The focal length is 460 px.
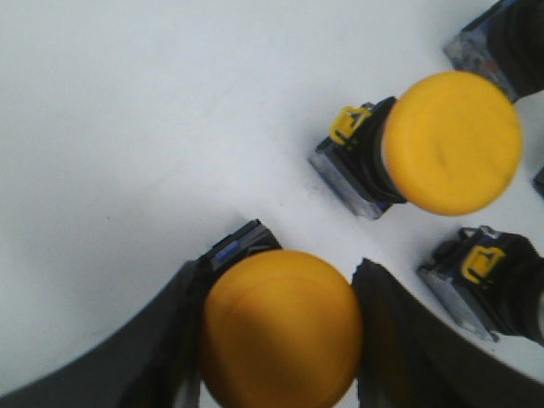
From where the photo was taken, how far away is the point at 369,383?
0.11 metres

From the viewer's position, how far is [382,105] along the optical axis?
0.502 ft

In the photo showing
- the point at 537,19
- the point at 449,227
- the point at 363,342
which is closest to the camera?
the point at 363,342

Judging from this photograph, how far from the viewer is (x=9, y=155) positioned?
0.548 feet

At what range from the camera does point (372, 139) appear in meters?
0.14

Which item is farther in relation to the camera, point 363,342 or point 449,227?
point 449,227

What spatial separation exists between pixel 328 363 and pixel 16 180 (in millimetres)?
129

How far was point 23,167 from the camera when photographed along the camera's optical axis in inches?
6.60

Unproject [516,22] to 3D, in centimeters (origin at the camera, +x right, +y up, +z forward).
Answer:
(8.7, 6.5, 16.2)

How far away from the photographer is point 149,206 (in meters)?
0.18

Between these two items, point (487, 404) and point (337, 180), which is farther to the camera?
point (337, 180)

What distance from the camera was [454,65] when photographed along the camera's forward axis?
197 millimetres

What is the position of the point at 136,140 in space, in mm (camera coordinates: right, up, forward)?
(-51, 24, 175)

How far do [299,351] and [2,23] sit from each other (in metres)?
0.15

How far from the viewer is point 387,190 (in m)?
0.15

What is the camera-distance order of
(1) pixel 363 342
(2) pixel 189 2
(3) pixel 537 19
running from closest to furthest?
(1) pixel 363 342
(3) pixel 537 19
(2) pixel 189 2

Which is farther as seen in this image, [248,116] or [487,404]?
[248,116]

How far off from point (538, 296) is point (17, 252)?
0.17 m

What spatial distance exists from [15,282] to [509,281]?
0.17m

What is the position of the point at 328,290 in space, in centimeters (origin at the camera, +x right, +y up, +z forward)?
(1.3, -2.0, 10.8)

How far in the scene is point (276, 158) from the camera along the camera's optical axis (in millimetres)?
185

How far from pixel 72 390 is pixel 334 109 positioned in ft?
0.49

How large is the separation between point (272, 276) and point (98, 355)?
41 mm
